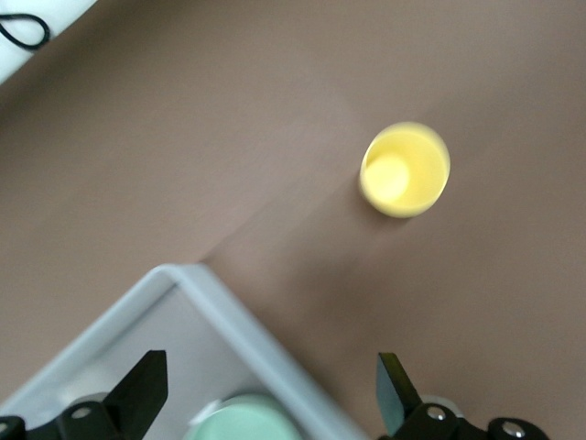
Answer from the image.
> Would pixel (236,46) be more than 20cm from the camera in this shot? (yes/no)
yes
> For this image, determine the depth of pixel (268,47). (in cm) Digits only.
38.5
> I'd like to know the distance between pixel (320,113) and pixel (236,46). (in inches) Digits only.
4.6
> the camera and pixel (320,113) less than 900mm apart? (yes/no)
yes
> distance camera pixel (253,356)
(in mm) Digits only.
303
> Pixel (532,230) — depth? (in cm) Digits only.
39.3
